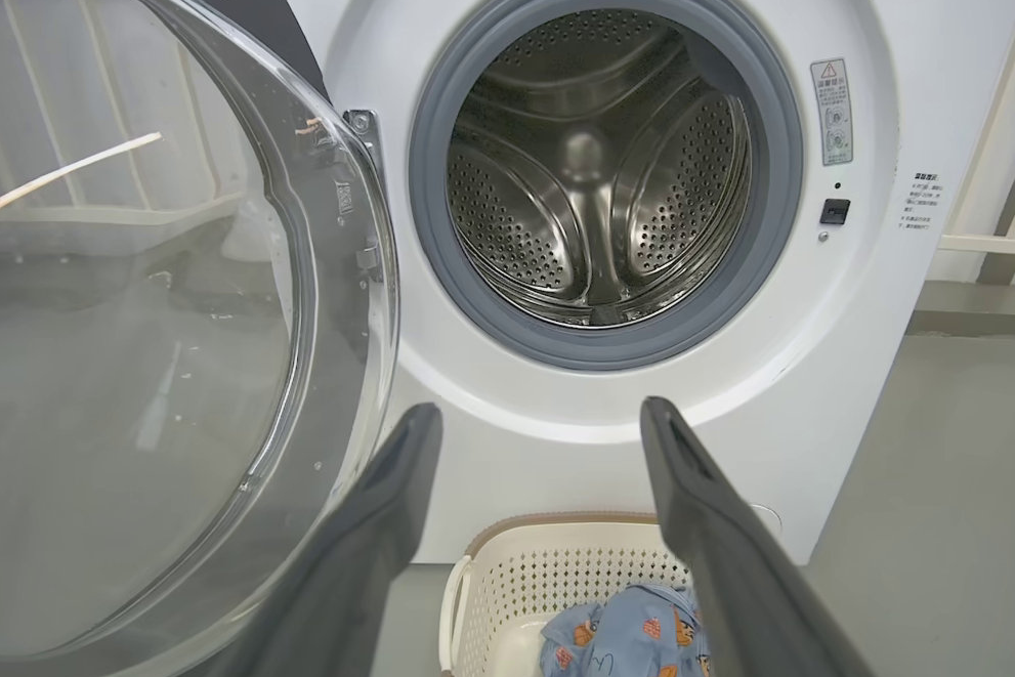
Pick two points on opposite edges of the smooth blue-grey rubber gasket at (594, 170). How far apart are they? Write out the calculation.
Actual size ≈ 31.8 cm
Edge pixels: (409, 170), (802, 170)
Apparent size = 802 − 409 = 393 px
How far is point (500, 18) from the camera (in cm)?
35.8
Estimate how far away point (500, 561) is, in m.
0.522
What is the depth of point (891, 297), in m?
0.444
